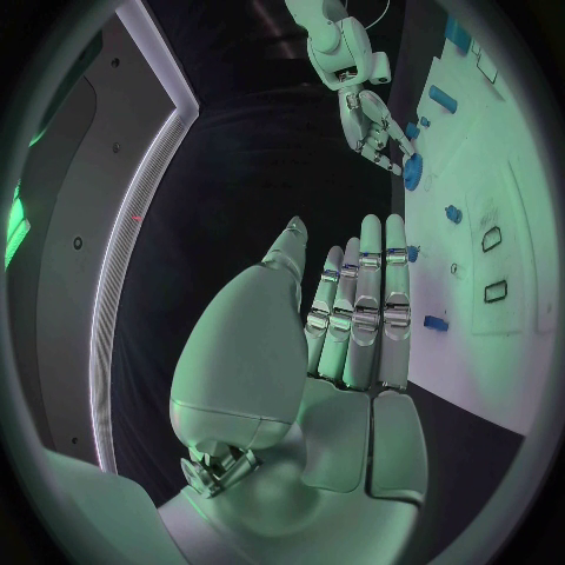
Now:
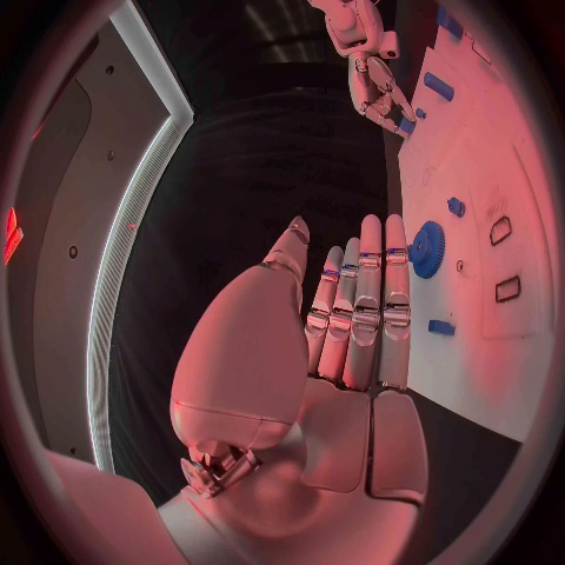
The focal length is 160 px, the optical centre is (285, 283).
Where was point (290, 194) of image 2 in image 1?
[295, 192]
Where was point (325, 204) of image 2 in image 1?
[329, 202]
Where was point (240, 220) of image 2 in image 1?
[245, 216]
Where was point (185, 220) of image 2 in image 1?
[190, 214]
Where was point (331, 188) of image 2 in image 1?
[335, 188]
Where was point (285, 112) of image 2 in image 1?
[291, 110]
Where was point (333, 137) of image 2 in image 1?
[338, 136]
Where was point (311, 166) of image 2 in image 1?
[316, 165]
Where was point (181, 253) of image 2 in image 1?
[186, 246]
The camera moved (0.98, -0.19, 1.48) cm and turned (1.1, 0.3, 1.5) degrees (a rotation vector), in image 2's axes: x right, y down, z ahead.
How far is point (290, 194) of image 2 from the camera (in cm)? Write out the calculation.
Match in image 1: (295, 192)
Lens distortion: too large to triangulate
Depth by eye ≈ 63.4 cm
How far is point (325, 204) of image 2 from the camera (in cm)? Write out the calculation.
Match in image 1: (329, 202)
Lens distortion: too large to triangulate
Depth by eye ≈ 59.7 cm
